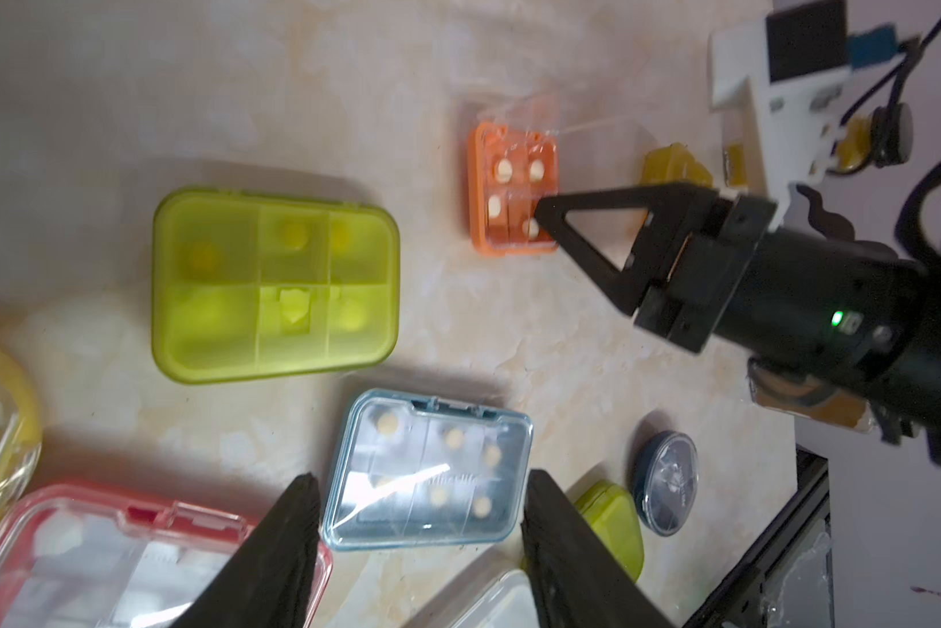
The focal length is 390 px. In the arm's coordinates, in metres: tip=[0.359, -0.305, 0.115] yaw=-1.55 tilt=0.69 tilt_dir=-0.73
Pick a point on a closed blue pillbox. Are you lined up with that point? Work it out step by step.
Closed blue pillbox: pixel (428, 467)
Where the gripper would land if lowered vertically: (310, 401)
Gap right in the image ≈ 0.055 m
Gap up in the image ≈ -0.034 m
Image right, in the arm's axes = (cos(yaw), sin(yaw)) = (cos(-1.55), sin(-1.55)) = (0.021, -1.000)
Image up, in the arm's axes = (-sin(yaw), cos(yaw)) = (1.000, 0.021)
Move = gap right * image right + gap up * image up = 0.055 * (0.021, -1.000) + (-0.034) * (1.000, 0.021) = (-0.033, -0.056) m
Target = tip + move = (0.359, -0.305) + (-0.033, -0.056) = (0.326, -0.361) m
Distance to move = sqrt((-0.033)^2 + (-0.056)^2) = 0.065 m
Lined up (within 0.02 m)? 0.065 >= 0.02, so no
